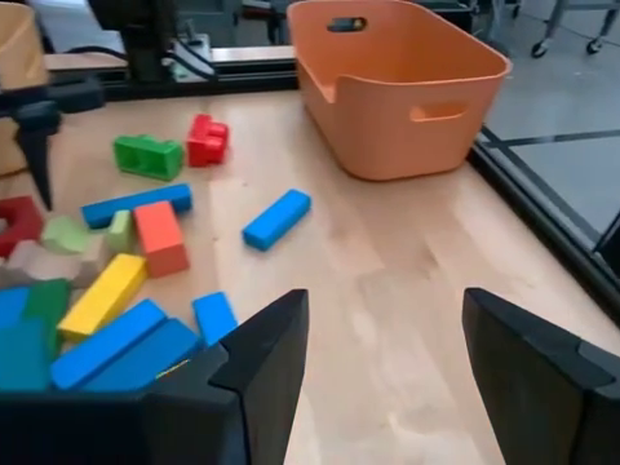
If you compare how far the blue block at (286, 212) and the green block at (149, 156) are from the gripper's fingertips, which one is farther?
the green block
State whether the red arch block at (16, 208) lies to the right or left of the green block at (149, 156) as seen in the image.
left
